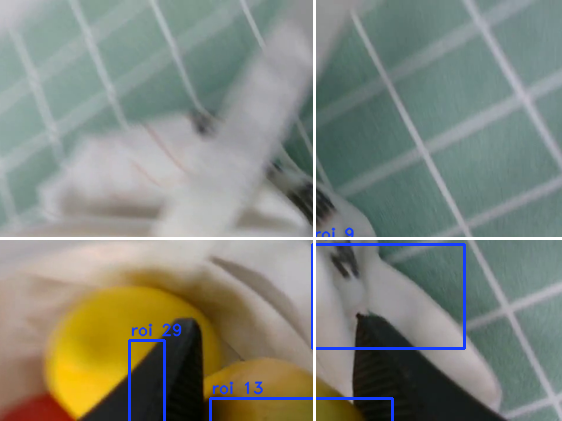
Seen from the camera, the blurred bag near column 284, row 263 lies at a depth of 231 mm.
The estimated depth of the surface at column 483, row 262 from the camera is 249 mm.
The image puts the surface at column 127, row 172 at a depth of 261 mm.
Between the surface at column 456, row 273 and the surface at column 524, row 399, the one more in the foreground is the surface at column 524, row 399.
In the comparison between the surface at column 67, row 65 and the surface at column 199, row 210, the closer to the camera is the surface at column 199, row 210.
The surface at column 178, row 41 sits 304 mm from the camera.
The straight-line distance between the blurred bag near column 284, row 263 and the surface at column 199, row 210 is 45 mm.
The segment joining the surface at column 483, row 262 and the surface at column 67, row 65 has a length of 260 mm.
